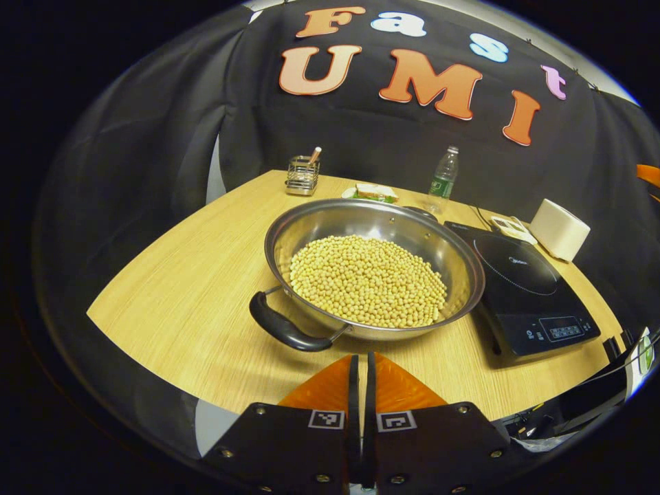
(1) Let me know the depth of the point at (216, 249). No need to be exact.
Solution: 34 cm
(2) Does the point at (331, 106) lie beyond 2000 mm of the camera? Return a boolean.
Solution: false
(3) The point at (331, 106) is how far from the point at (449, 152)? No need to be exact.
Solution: 49 cm
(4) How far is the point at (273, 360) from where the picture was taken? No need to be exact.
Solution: 19 cm
